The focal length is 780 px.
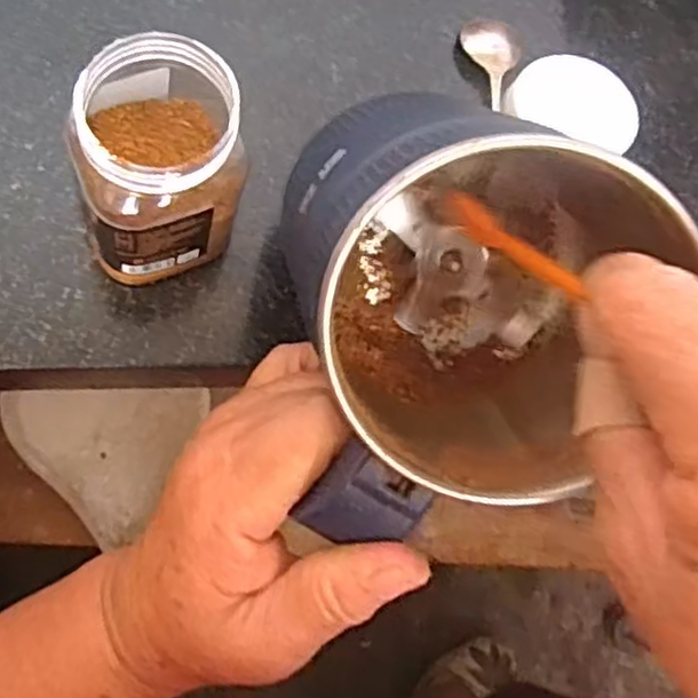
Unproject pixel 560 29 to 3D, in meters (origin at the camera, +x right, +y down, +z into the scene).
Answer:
(0.120, -0.183, 0.445)

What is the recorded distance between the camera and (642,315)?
0.186 m

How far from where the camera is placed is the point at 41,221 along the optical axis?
1.177 feet

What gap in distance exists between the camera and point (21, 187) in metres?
0.361

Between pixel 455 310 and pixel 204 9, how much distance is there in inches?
9.04

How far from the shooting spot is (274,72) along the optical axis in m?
0.402

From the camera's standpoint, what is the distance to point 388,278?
0.969ft

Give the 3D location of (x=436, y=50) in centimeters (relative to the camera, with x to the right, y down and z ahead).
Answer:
(5.0, -16.7, 42.8)

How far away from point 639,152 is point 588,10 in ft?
0.310

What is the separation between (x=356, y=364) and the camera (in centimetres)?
27.4

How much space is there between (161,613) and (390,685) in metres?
0.606

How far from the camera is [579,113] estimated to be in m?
0.415

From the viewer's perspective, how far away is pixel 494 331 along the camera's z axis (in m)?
0.309

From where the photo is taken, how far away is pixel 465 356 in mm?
310

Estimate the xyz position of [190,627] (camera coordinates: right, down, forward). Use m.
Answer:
(-0.053, 0.087, 0.268)

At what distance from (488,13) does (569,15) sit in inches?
1.94
